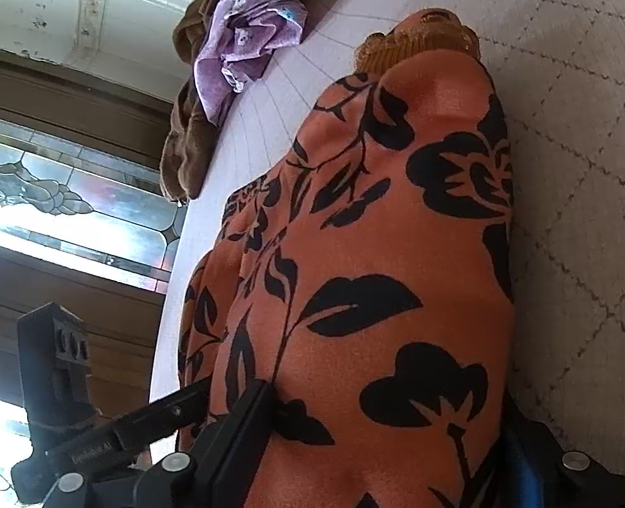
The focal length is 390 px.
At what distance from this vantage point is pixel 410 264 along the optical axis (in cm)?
9.7

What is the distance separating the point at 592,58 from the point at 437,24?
0.199 feet

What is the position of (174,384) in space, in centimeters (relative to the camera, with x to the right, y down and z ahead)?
(-18.2, 16.1, 45.5)

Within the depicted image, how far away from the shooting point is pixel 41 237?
2.990 feet

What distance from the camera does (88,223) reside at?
991 mm

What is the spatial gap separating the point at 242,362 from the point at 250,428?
0.037 m

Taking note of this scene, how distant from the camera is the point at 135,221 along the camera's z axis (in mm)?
1064

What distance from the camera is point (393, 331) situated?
92 mm

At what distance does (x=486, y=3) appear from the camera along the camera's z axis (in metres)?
0.164

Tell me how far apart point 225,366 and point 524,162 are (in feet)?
0.428

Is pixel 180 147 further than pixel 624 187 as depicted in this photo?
Yes

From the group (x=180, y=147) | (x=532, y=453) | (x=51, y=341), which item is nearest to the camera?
(x=532, y=453)

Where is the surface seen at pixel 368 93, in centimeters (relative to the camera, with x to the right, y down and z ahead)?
(1.8, -5.7, 12.8)

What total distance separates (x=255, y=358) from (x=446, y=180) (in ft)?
0.261

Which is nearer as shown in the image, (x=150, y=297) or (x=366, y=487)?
(x=366, y=487)

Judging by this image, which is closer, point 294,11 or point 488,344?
point 488,344

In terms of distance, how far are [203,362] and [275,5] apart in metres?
0.436

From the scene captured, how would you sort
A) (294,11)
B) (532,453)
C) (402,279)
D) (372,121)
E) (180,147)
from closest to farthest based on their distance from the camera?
(532,453) → (402,279) → (372,121) → (294,11) → (180,147)

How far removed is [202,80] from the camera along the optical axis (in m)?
0.554

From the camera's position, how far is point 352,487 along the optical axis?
8.1 cm

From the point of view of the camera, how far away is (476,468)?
7.6 centimetres

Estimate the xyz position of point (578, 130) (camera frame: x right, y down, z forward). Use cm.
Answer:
(8.6, -4.3, 10.2)

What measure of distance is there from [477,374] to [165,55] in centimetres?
128.2
